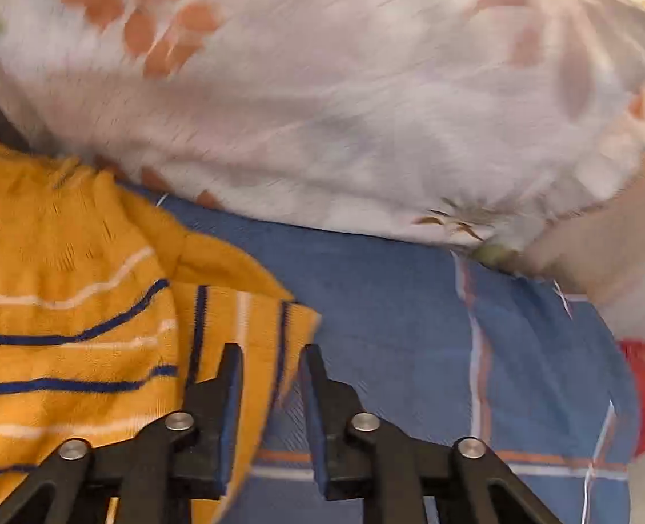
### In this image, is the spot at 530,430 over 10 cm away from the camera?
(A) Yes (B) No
A

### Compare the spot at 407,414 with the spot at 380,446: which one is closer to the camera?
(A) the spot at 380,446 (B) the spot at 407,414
A

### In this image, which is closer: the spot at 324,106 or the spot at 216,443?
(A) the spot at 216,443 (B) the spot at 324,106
A

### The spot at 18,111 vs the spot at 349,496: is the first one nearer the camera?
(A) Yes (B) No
B

